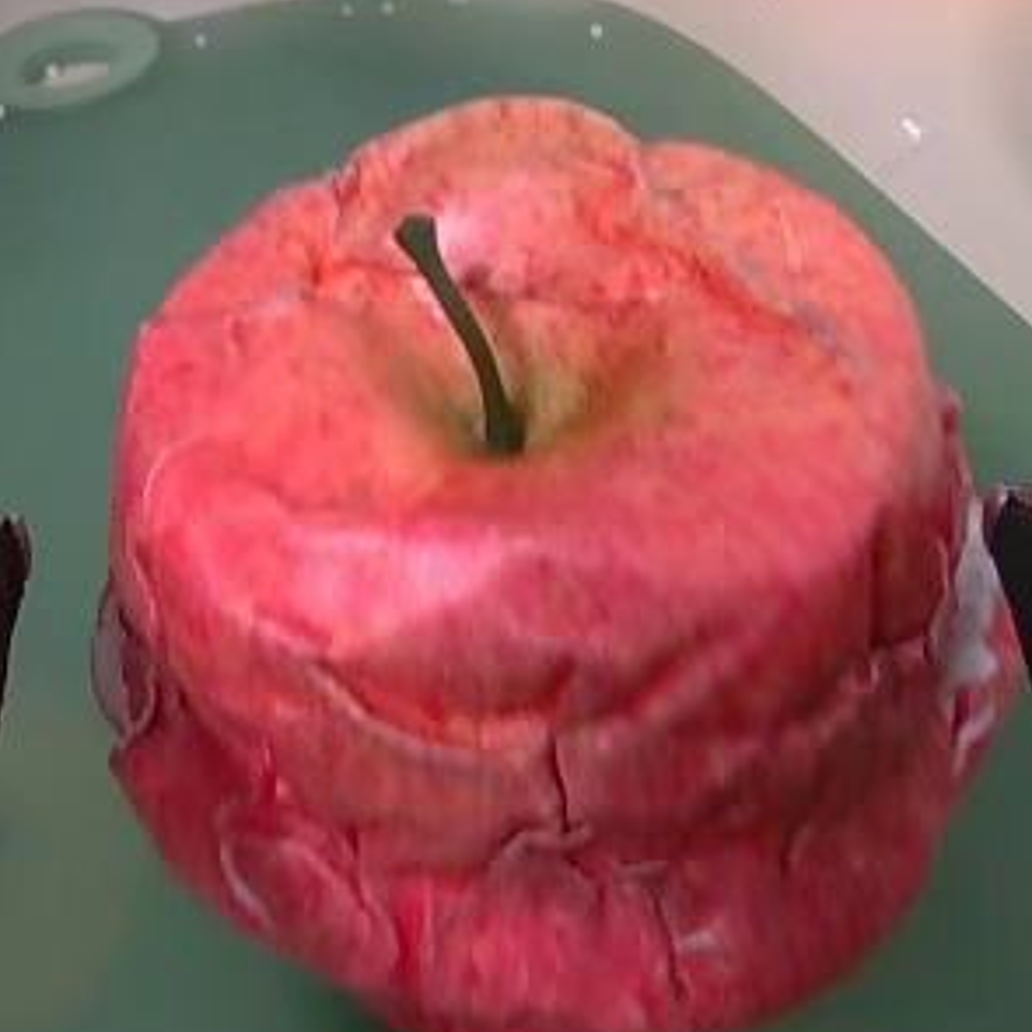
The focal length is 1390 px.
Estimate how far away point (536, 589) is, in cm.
8.6
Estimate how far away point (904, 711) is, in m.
0.098
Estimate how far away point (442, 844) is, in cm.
9.3
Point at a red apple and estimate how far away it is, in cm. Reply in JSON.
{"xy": [536, 564], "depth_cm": 8.7}
